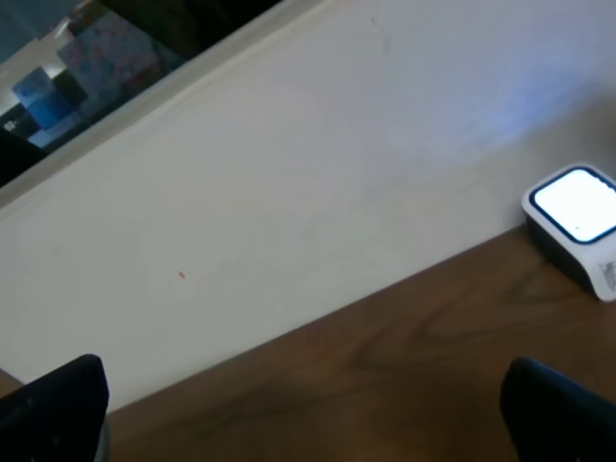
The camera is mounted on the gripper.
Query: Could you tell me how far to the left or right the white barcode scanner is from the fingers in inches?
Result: right: 11.5
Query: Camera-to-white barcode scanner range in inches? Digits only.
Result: 15.8
